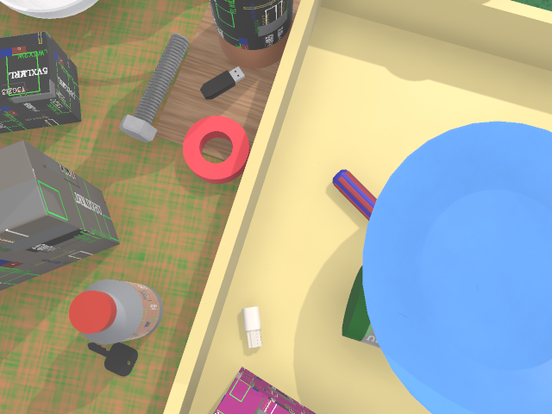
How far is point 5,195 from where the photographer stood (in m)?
0.350

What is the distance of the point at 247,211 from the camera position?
454mm

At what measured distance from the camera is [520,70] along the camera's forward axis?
533 mm

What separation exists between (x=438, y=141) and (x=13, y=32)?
1.451ft

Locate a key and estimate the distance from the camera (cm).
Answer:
[116, 357], 48.4 cm

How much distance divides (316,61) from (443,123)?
0.466 ft

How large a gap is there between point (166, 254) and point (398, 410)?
0.258 metres

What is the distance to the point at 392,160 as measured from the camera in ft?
1.693

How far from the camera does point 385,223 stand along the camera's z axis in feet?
1.352

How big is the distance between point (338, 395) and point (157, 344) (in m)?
0.172

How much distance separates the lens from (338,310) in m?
0.490

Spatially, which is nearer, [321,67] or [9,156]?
[9,156]

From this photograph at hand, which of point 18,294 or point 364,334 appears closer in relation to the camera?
point 364,334

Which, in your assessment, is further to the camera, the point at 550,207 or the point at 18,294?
the point at 18,294

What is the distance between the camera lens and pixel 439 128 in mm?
522

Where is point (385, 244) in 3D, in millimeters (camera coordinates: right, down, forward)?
(85, 29, 410)

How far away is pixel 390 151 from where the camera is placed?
51.8cm

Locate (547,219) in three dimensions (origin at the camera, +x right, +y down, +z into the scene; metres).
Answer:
(0.231, 0.011, 0.449)
